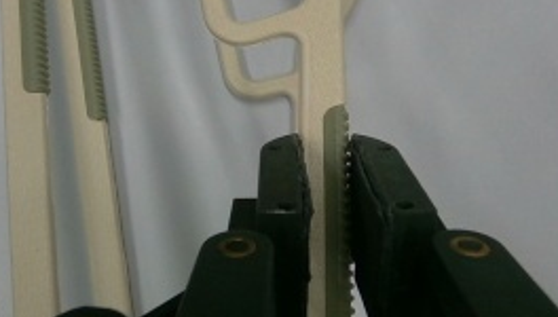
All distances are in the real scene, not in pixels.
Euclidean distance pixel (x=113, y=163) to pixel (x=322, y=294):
10.0 cm.
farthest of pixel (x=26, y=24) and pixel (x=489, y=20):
Pixel (x=489, y=20).
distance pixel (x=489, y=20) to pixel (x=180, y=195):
13.5 cm.
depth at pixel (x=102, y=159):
15.8 cm.
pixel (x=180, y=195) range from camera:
16.0 cm.
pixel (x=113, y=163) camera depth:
16.1 cm.
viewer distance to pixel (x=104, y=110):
16.2 cm.
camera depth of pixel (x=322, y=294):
8.9 cm.
